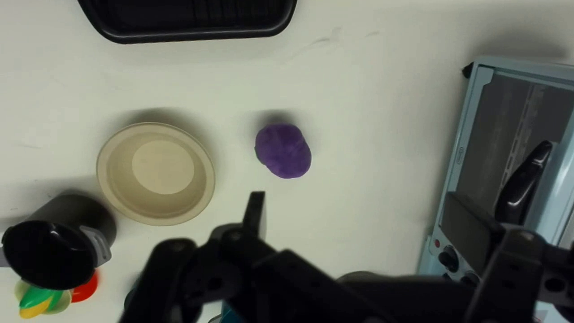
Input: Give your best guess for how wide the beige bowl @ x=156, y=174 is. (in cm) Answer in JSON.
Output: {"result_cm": 15.5}
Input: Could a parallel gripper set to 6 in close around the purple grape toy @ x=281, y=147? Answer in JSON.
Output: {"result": true}
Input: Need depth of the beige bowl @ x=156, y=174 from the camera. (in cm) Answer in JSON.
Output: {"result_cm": 48.7}
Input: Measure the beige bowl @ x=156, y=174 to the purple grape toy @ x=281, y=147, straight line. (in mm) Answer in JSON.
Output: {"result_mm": 200}
